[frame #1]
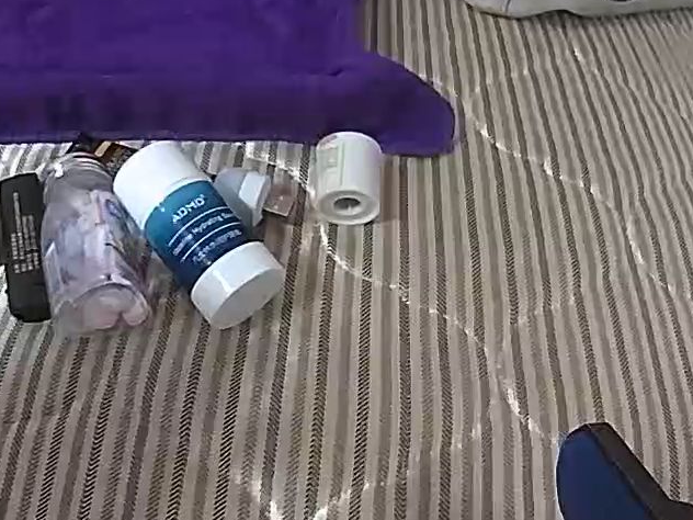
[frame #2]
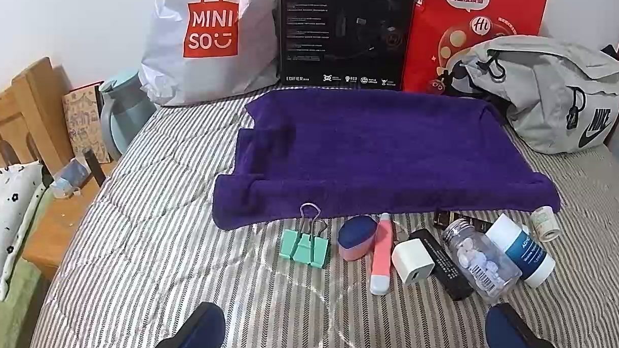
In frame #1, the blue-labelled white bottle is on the left.
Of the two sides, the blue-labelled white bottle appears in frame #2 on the right.
